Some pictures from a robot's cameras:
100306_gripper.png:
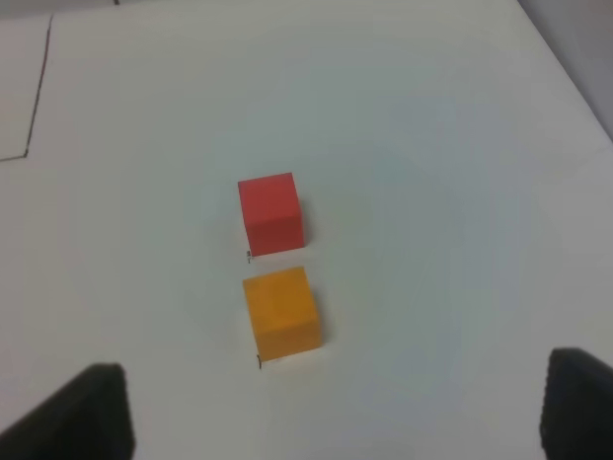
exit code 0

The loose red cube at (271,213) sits 0.417 m from the camera.
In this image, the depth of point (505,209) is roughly 0.472 m.
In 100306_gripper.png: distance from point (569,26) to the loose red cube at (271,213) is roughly 0.370 m
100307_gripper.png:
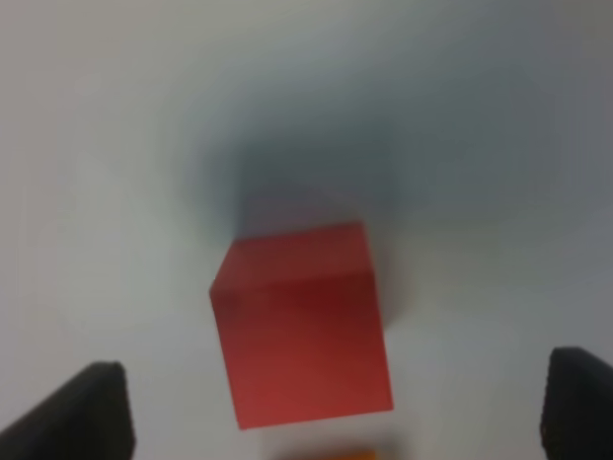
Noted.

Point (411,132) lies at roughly 0.186 m from the camera.
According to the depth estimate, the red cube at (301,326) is 0.149 m from the camera.
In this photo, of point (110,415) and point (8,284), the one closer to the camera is point (110,415).
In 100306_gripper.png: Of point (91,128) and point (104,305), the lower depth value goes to point (104,305).
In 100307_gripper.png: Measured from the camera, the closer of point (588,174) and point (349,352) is point (349,352).
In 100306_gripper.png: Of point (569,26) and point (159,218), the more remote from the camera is point (569,26).
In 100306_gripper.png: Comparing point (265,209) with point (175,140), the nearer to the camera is point (265,209).
